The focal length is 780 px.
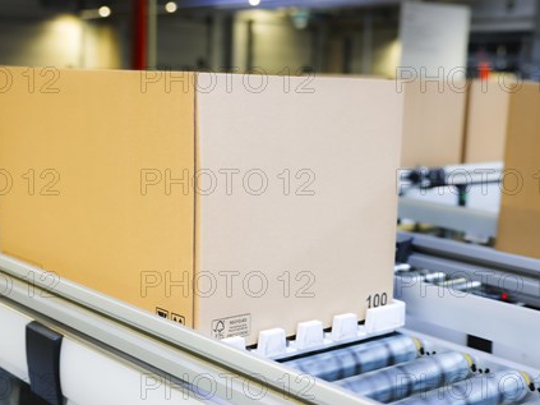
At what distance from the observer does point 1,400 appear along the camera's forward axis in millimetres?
1759

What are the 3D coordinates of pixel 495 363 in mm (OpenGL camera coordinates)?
(405, -288, -1394)

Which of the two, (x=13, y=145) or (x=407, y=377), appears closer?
(x=407, y=377)

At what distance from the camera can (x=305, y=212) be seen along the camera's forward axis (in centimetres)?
134

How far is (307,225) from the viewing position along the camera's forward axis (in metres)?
1.35

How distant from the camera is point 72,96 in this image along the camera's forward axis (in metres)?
1.45

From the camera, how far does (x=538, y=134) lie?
1.93m

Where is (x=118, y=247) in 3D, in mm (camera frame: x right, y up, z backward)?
(-270, -79, -1381)

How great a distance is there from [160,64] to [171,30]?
921 millimetres

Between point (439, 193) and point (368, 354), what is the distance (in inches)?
86.2

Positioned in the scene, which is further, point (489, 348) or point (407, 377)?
point (489, 348)

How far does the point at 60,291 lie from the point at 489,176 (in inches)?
106

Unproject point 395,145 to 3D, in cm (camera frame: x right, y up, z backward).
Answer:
(23, 11, -146)

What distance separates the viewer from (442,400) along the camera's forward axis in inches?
48.2

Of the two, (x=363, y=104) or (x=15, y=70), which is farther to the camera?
(x=15, y=70)

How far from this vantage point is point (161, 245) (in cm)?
127

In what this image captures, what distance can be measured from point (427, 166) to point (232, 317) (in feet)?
7.87

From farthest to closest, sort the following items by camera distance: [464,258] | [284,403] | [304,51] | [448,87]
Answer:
1. [304,51]
2. [448,87]
3. [464,258]
4. [284,403]

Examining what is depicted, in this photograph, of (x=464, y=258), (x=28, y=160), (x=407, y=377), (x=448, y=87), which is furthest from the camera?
(x=448, y=87)

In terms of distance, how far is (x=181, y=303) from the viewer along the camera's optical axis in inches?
49.3

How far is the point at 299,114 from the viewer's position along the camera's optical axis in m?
1.29

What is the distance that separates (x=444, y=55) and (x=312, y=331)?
574 centimetres

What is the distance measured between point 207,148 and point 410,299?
692mm
